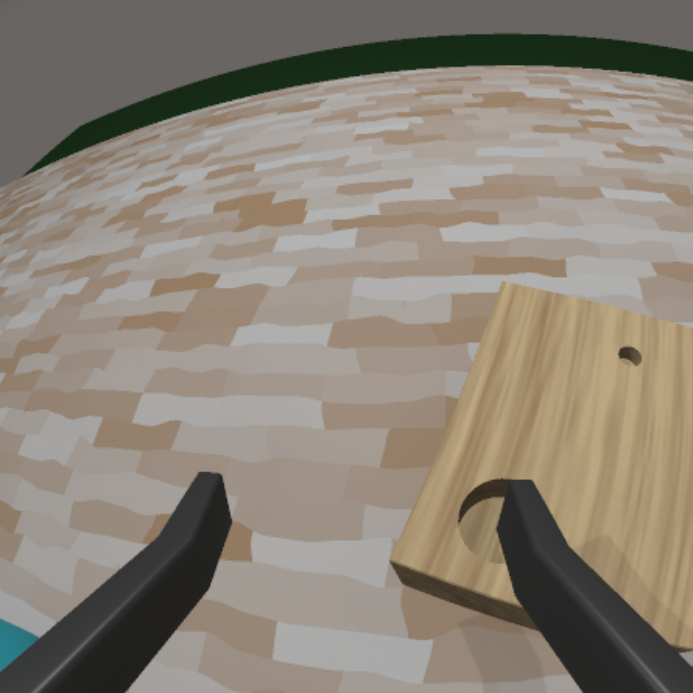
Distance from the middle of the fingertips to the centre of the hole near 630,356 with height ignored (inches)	4 inches
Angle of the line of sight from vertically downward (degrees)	42°
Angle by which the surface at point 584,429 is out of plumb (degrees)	90°
